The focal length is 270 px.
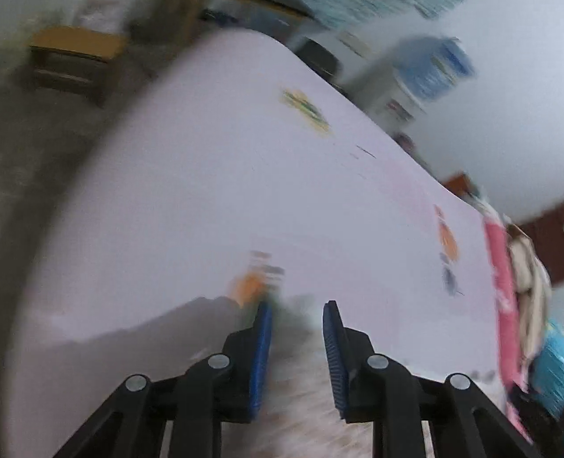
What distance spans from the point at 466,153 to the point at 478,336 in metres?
1.733

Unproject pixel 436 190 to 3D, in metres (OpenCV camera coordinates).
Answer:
(0.275, -0.072, 0.429)

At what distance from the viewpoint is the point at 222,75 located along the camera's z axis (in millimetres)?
218

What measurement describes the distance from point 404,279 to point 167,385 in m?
0.259

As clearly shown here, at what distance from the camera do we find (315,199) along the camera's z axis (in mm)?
227

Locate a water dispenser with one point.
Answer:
(426, 76)

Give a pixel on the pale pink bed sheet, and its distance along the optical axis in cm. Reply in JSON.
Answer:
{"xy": [204, 191], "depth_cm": 16.7}

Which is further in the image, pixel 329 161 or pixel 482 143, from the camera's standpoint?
pixel 482 143

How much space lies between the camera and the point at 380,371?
74 millimetres

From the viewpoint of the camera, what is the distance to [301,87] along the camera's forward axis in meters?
0.285

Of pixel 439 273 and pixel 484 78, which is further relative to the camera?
pixel 484 78

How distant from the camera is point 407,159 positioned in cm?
40.6

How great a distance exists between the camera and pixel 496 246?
47.2cm

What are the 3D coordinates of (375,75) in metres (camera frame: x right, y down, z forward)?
(0.537, -0.910, 1.353)

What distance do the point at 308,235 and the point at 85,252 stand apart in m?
0.153

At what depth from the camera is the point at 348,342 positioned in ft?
0.303

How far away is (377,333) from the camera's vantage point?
208 mm

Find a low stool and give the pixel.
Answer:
[71,53]

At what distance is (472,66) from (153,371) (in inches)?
64.80

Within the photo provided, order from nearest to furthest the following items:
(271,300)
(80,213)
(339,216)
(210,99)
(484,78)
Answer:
(80,213)
(271,300)
(210,99)
(339,216)
(484,78)
